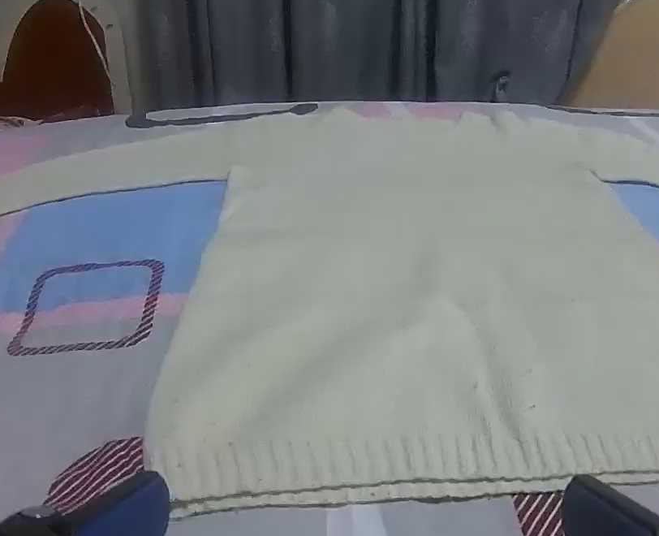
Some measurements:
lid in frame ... false
